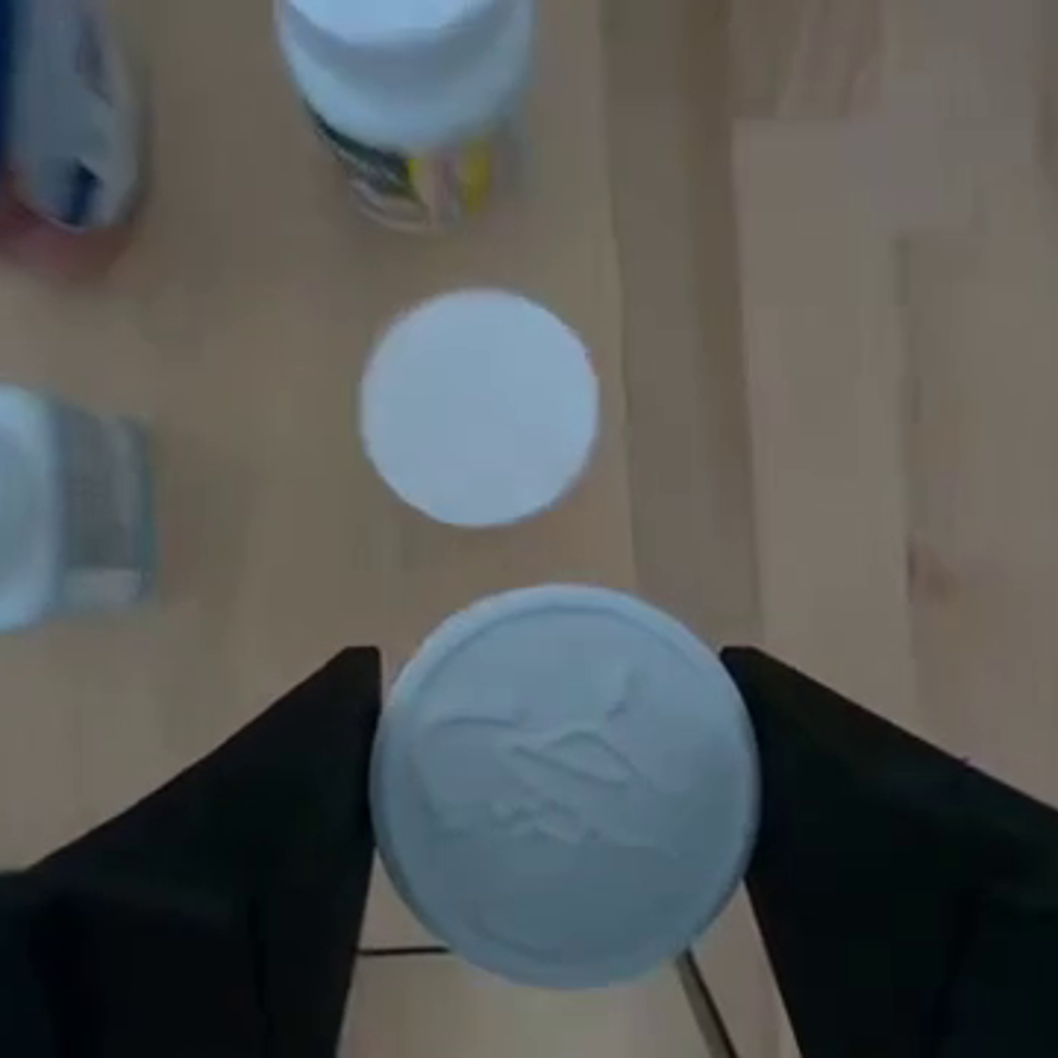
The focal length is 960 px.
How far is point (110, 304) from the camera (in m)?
0.246
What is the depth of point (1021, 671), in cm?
28.6
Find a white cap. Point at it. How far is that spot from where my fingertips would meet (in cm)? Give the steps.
Where the fingertips would meet: at (562, 704), depth ≈ 11.0 cm
White cap: at (477, 380), depth ≈ 17.6 cm
Ahead = object depth − fingertip depth = 17.6 − 11.0 = 6.6 cm
Right of the fingertips ≈ -0.9 cm
Down from the fingertips ≈ -4.8 cm
Total distance = √(ahead² + right² + down²) = √(6.6² + (-0.9)² + (-4.8)²) = 8.2 cm
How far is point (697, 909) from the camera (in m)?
0.089
